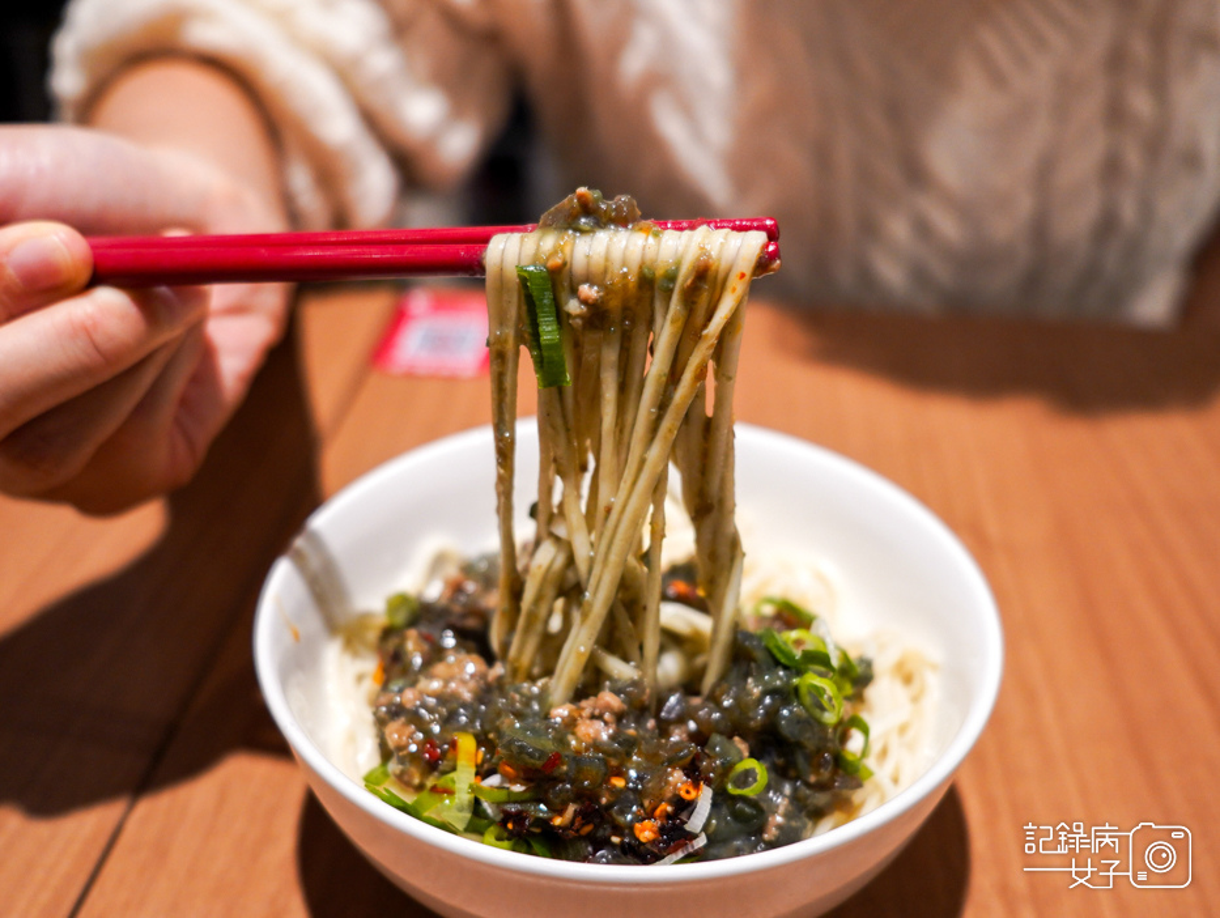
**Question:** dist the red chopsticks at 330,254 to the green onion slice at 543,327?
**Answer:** About 0.042 m.

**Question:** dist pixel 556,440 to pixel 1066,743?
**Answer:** About 0.143 m.

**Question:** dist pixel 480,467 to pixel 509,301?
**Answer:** About 0.082 m.

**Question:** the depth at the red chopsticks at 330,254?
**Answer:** About 0.207 m.

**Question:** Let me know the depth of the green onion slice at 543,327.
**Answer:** About 0.208 m.

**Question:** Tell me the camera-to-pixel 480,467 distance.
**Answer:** About 0.281 m.

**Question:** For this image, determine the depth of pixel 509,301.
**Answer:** About 0.207 m.

